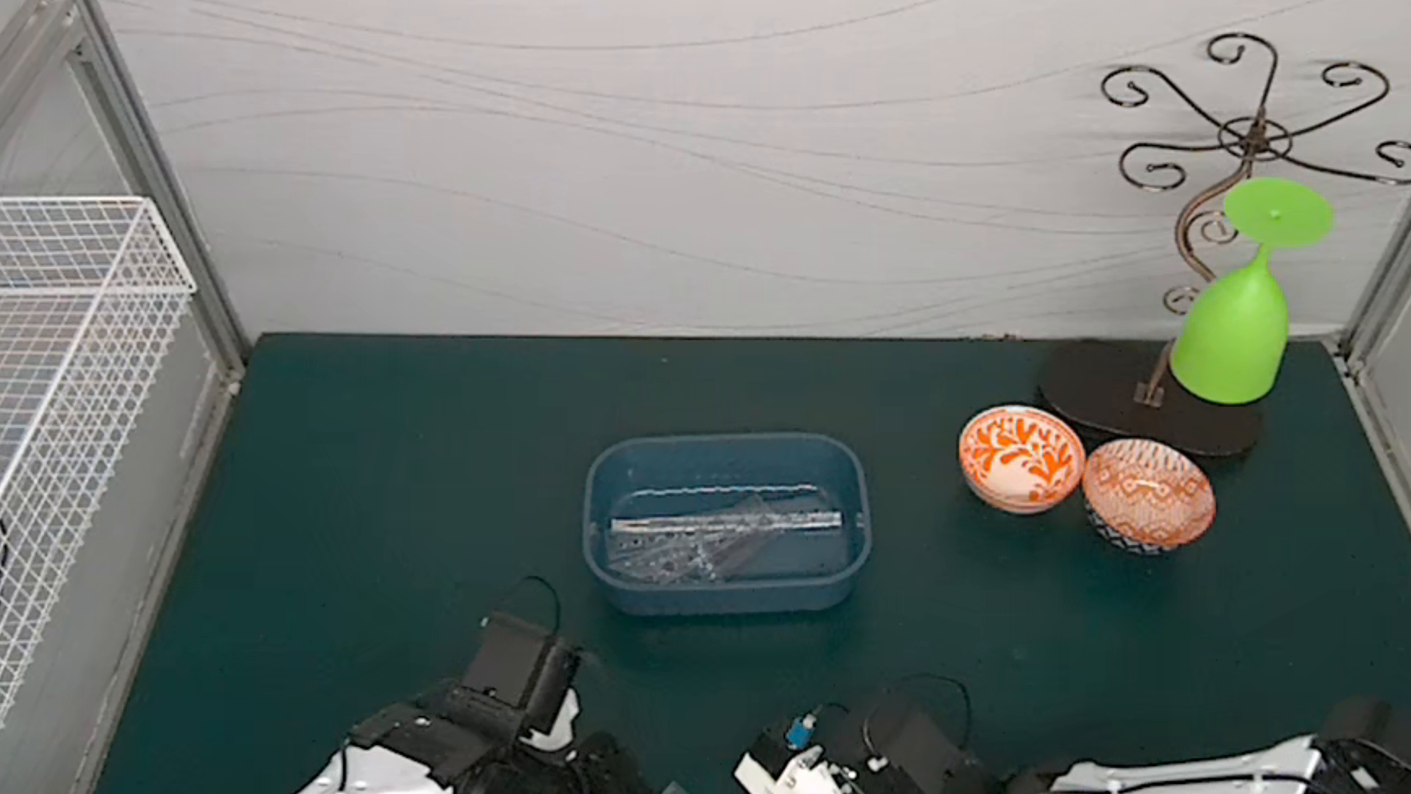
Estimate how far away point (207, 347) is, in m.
1.23
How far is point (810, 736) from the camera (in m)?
0.82
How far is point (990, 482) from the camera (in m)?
1.10
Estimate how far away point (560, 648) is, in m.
0.73
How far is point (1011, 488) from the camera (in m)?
1.10
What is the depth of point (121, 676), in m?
1.05
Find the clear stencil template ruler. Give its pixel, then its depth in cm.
(698, 549), 106.4 cm
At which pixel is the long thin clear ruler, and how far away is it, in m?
(707, 523), 1.076 m
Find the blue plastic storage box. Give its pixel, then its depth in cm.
(675, 523), 107.8 cm
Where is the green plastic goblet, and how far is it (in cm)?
(1234, 337), 92.8 cm
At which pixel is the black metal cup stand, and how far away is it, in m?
(1125, 394), 1.173 m
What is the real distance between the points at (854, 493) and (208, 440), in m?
0.68
